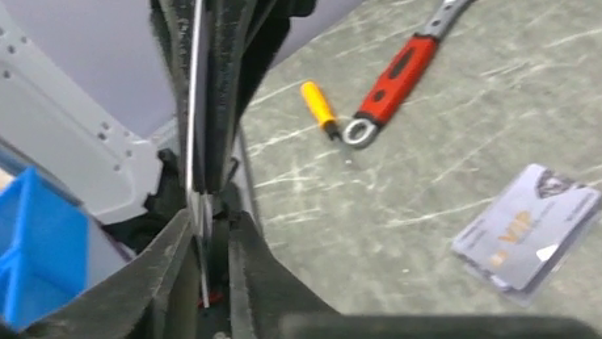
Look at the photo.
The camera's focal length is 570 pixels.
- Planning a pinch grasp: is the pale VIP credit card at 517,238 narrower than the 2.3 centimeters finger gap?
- No.
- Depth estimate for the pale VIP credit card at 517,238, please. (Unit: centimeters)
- Estimated at 39.5 centimeters.
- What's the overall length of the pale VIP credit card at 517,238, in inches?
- About 3.5 inches, I think.
